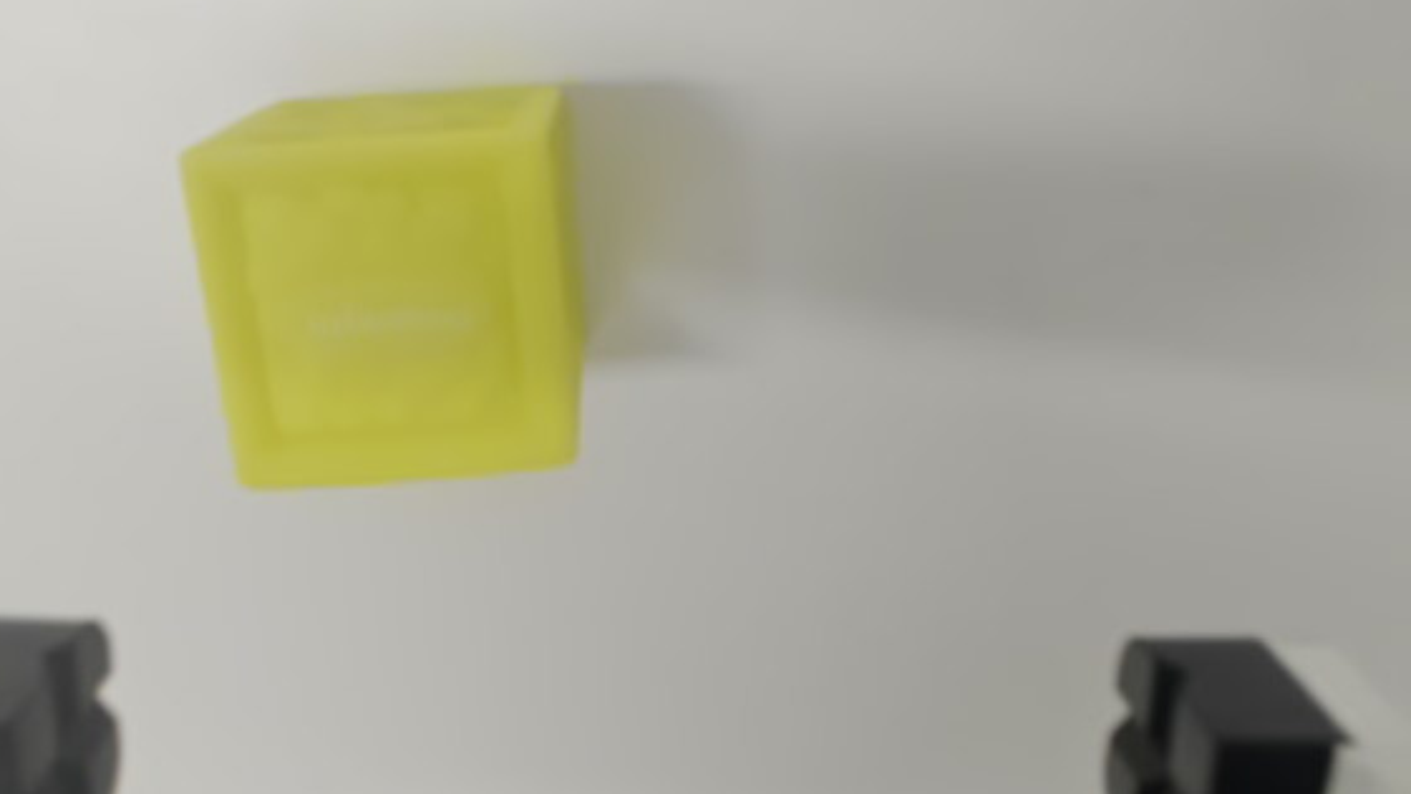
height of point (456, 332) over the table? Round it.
~2 inches
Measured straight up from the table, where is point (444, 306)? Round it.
~2 inches
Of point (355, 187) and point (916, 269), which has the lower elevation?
point (916, 269)
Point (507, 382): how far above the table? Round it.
~2 inches
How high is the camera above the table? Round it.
~9 inches
